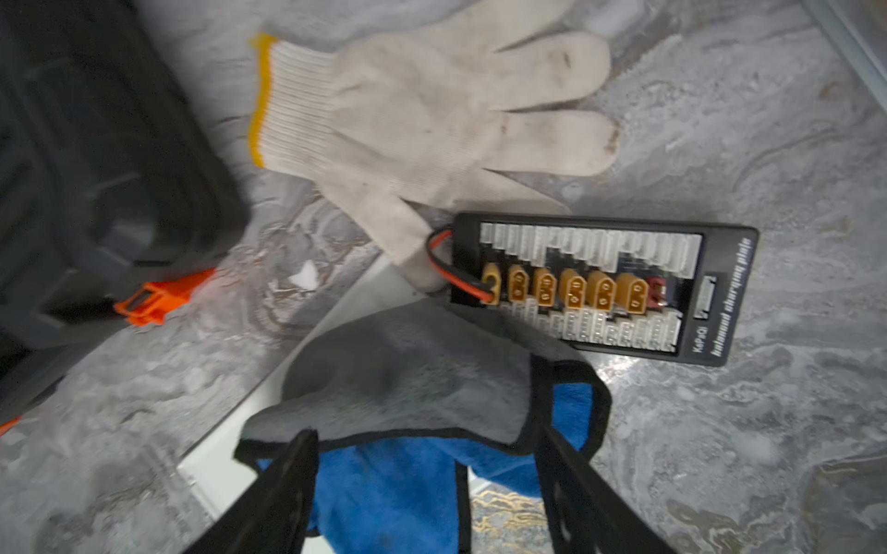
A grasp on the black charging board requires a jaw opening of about 6.6cm.
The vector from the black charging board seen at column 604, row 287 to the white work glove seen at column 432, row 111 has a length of 13.4cm.
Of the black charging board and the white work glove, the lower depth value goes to the black charging board.
